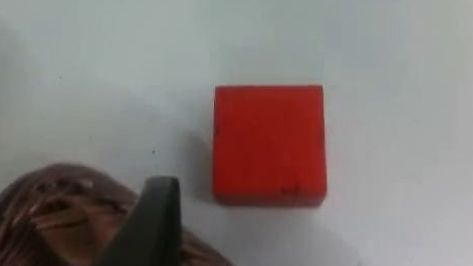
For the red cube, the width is 0.048 m.
